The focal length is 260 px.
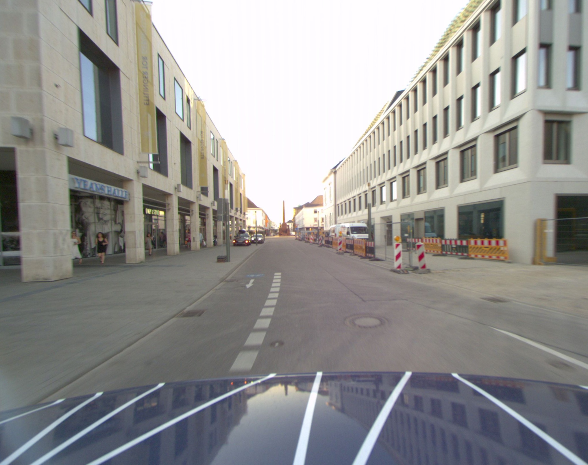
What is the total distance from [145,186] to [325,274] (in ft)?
37.8

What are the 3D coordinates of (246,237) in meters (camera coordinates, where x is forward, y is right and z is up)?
(32.72, -5.50, -0.62)

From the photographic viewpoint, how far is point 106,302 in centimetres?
711

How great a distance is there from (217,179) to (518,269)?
30.6m

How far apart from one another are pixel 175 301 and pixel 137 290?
224 centimetres

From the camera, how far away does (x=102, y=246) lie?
13813 millimetres

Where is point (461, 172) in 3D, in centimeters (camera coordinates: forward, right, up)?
(1493, 1013, 360)

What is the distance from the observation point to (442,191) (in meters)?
16.6

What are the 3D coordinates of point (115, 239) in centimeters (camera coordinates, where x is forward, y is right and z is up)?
(1836, -1134, -50)

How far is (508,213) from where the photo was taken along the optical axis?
11263mm

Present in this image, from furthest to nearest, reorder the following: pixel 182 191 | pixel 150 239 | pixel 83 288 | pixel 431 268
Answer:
pixel 182 191
pixel 150 239
pixel 431 268
pixel 83 288

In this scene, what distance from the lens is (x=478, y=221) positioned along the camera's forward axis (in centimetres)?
3572

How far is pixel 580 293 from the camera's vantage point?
6.07 m

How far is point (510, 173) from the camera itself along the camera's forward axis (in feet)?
37.4

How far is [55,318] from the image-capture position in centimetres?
591

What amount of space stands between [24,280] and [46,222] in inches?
74.9

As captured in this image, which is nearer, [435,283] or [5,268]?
[435,283]

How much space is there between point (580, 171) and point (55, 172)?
2035 centimetres

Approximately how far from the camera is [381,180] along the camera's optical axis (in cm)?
2687

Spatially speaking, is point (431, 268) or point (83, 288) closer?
point (83, 288)

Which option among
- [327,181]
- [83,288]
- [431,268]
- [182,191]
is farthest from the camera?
[327,181]

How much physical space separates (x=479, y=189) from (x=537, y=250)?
440 centimetres

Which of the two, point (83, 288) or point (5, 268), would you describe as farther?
point (5, 268)
